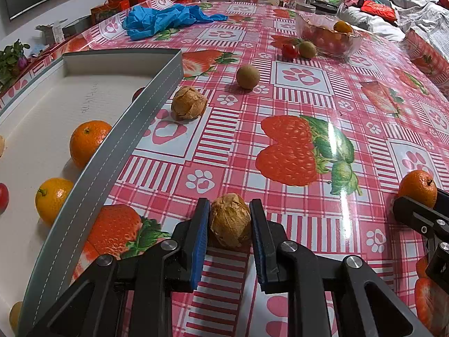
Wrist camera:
Prompt: Does the cherry tomato at (290, 52) or the round brown fruit at (248, 77) sit farther from the camera?
Response: Of the cherry tomato at (290, 52) and the round brown fruit at (248, 77), the more distant from the viewpoint is the cherry tomato.

Prompt: How wide is the round brown fruit at (248, 77), for grasping purposes? (Unit: centimetres)
Response: The round brown fruit at (248, 77) measures 2.4 centimetres across.

